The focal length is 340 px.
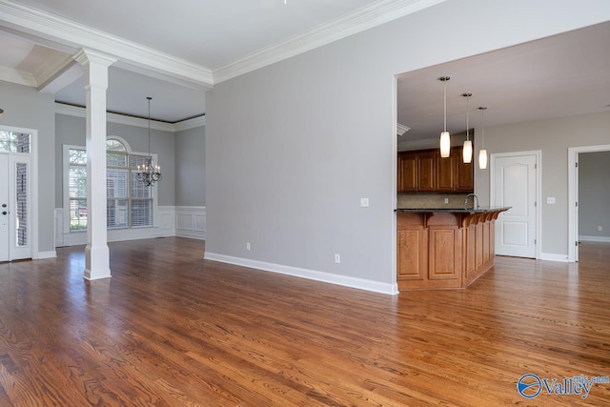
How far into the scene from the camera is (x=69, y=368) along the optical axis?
231 cm

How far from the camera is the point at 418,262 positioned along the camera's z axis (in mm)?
4367

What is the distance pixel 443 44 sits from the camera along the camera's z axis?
3.61 meters

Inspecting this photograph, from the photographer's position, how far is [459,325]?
309cm

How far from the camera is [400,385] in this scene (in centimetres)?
210

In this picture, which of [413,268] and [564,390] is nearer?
[564,390]

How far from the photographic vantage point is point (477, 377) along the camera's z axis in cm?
218

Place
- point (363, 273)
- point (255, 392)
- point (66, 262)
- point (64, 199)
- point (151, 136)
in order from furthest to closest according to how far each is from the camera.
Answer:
1. point (151, 136)
2. point (64, 199)
3. point (66, 262)
4. point (363, 273)
5. point (255, 392)

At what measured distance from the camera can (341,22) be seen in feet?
14.1

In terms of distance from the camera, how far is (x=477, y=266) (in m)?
5.00

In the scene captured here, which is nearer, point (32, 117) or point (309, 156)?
point (309, 156)

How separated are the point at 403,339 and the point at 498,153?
5855 mm

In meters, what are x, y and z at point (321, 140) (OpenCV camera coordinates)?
(0.23, -0.86, 4.70)

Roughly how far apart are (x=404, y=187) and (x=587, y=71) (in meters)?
5.29

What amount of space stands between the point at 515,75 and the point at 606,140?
10.2 feet

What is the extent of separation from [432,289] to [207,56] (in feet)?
15.7

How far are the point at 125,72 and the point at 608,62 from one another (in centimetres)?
696

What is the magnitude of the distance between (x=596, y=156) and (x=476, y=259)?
24.0 feet

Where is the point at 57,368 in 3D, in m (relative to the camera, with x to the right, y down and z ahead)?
(-1.66, 1.11, 2.31)

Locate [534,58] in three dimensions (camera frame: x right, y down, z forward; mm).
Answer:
(2597, -1642, 3889)

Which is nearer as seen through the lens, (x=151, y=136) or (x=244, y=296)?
(x=244, y=296)

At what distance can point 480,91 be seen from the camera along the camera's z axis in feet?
16.6

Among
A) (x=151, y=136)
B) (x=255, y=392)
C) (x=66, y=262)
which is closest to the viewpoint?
(x=255, y=392)
